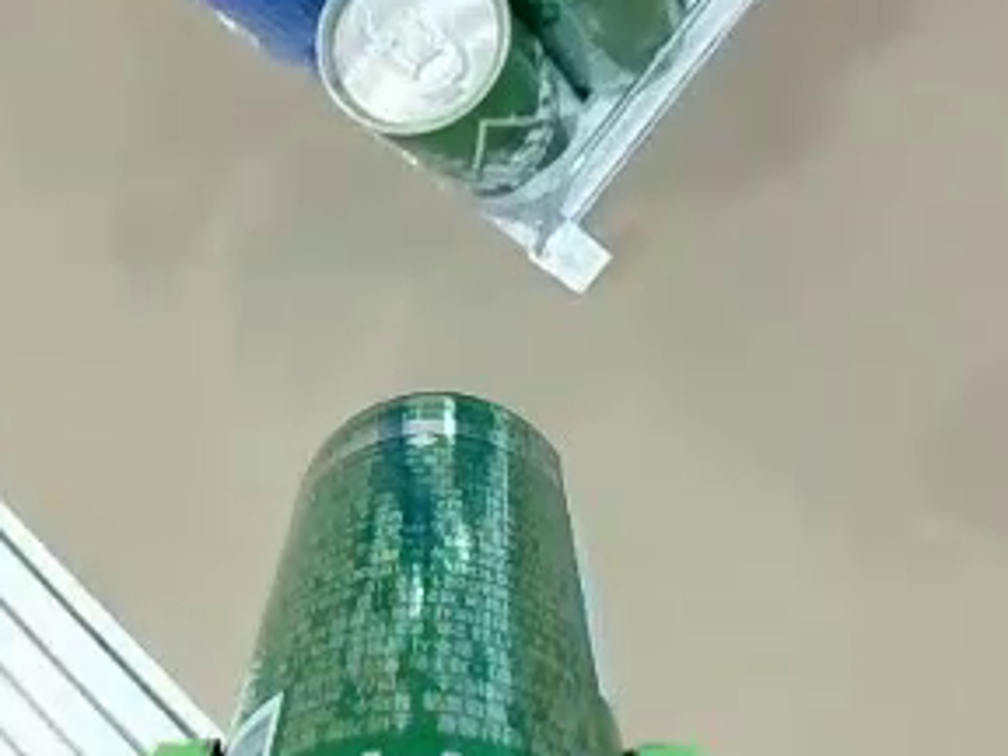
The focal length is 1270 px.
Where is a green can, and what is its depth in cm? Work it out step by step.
Location: (428, 61)
Endpoints: (384, 135), (510, 8)
Apparent span = √((510 - 384)² + (135 - 8)²) = 179 px
Actual span ≈ 4.6 cm
Distance from the camera = focal length × actual span / apparent span = 1270 × 4.6 / 179 = 32.6 cm
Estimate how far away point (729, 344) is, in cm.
43.2
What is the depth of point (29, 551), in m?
0.678
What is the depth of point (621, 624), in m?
0.447
